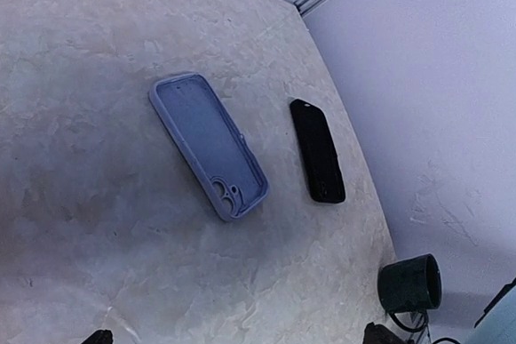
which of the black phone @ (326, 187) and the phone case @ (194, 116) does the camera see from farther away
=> black phone
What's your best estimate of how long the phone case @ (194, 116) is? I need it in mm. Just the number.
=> 154
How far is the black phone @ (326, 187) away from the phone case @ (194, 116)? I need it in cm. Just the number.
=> 21.0
